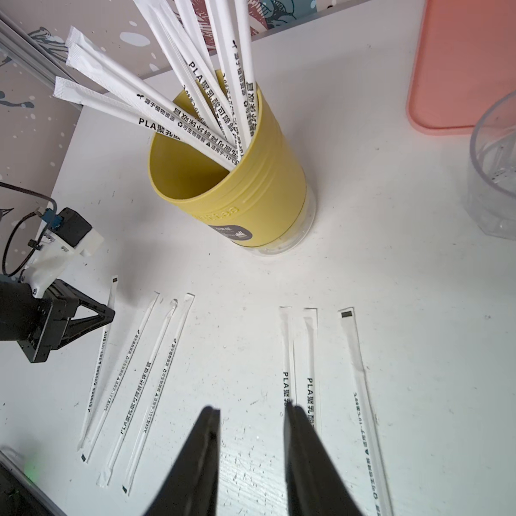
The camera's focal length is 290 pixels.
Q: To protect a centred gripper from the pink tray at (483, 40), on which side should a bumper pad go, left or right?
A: right
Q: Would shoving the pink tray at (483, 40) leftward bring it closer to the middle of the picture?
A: yes
